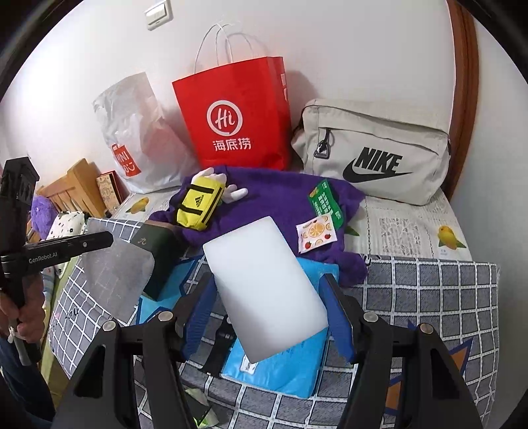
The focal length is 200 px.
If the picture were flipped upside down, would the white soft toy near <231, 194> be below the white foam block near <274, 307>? yes
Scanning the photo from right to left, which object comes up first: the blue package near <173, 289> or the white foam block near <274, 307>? the white foam block
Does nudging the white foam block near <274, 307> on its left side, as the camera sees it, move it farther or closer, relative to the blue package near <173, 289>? farther
